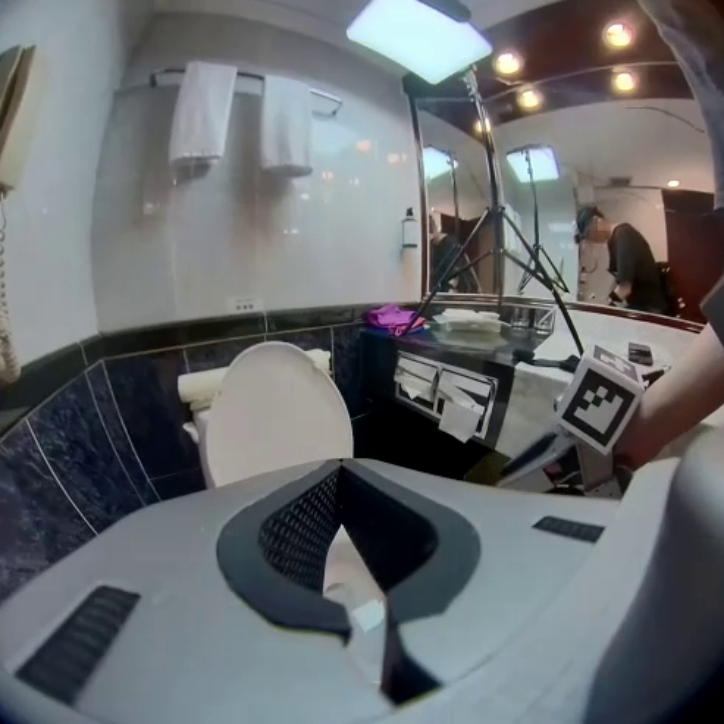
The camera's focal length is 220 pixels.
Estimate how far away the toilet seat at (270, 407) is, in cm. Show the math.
Real span ≈ 30.3 cm
Edges: (209, 421), (338, 393)
Span in the image = √((338 - 209)² + (421 - 393)²) = 132 px
Distance = focal length × real span / span in the image = 220 × 30.3 / 132 = 50.5 cm
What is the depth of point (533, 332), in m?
0.69
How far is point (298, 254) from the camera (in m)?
0.65
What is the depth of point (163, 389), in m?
0.52
